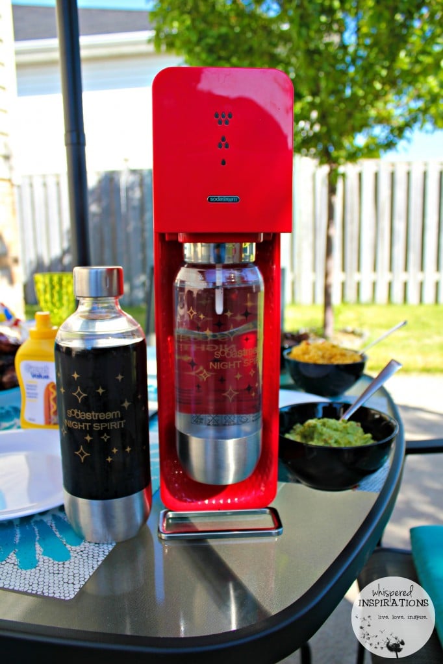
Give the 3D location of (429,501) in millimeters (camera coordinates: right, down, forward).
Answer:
(937, 765, 2348)

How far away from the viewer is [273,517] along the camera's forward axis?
75cm

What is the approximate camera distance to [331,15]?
3188mm

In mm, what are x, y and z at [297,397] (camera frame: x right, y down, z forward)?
(173, 148, 1182)

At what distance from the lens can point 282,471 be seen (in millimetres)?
917

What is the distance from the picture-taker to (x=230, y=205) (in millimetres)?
651

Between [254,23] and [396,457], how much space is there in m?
3.41

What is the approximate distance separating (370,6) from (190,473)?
11.3 feet

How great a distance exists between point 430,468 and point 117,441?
2429 millimetres

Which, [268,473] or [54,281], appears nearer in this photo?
[268,473]

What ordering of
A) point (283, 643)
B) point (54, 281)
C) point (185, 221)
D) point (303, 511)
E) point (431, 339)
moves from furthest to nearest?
point (431, 339), point (54, 281), point (303, 511), point (185, 221), point (283, 643)

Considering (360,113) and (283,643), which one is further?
(360,113)

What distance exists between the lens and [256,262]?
790 mm

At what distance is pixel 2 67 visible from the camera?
405 centimetres

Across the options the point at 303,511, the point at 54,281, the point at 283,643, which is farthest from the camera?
the point at 54,281

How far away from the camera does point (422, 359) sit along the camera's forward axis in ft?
14.4

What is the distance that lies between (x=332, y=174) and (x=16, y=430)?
11.0 feet

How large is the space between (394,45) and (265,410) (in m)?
3.19

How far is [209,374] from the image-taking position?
70cm

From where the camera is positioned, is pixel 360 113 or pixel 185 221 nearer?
pixel 185 221

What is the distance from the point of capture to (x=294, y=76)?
11.7 feet

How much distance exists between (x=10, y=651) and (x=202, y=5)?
148 inches

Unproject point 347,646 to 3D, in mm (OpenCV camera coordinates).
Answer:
(369, 925, 1532)
